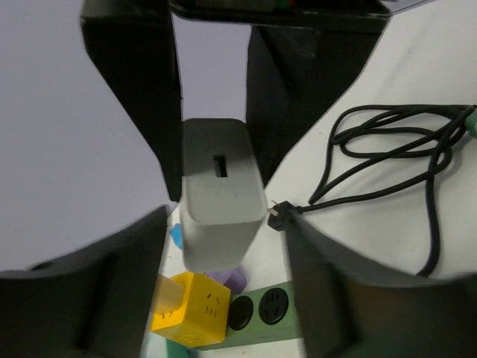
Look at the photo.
For the charger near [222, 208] and the yellow cube near [197, 324] to be equally far from the camera by moving only the yellow cube near [197, 324], should the yellow cube near [197, 324] go toward the camera or away from the camera?
toward the camera
Would a hand coming straight in from the left edge of the frame pass the green power strip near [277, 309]'s horizontal position before reaching the yellow cube near [197, 324]'s?
no
After trading the spots of the black plug and the yellow cube near [197, 324], which way would the yellow cube near [197, 324] have moved in the picture, right or left?
right
In a nearest-first ordering of the charger and the green power strip by distance from the camera, would placing the green power strip second be correct or wrong?
correct
